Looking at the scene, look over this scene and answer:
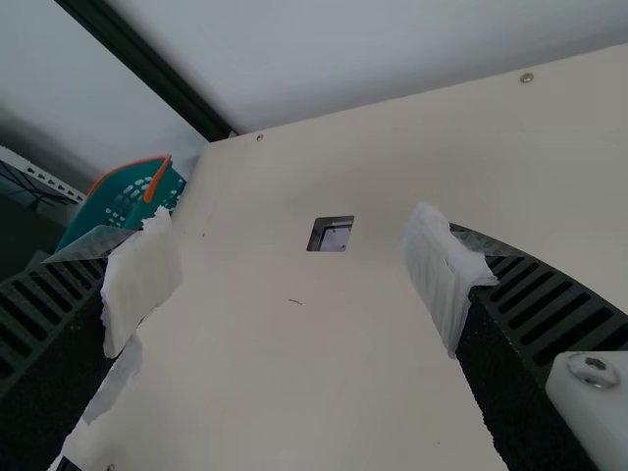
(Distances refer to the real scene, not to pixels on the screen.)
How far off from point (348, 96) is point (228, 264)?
0.345 meters

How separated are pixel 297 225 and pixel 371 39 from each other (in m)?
0.286

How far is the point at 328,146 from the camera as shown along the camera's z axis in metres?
0.597

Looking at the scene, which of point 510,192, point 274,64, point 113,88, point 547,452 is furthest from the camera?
point 113,88

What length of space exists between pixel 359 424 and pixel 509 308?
1.106 feet

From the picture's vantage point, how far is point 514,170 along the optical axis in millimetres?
407

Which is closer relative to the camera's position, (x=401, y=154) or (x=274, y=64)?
(x=401, y=154)

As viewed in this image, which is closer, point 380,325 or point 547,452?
point 547,452

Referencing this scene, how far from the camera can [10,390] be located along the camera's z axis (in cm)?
6.1

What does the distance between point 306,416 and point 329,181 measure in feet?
1.023

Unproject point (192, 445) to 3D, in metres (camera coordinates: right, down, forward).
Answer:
(-0.149, 0.257, 0.465)

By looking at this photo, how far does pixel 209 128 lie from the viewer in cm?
79.7

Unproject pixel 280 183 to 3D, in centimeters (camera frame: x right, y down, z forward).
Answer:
(-5.5, -8.2, 61.8)

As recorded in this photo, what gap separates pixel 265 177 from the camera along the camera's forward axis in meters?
0.649

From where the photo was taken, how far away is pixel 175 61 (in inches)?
27.72

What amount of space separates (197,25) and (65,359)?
2.204ft

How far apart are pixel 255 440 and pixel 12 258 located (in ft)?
3.382

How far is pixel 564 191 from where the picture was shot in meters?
0.368

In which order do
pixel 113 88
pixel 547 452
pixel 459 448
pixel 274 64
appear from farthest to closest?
pixel 113 88 → pixel 274 64 → pixel 459 448 → pixel 547 452

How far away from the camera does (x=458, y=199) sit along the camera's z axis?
42.7 cm

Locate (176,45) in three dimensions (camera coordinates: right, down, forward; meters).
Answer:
(-0.243, -0.332, 0.670)

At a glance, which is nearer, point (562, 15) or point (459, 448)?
point (459, 448)

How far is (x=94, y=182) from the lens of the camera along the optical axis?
1321 millimetres
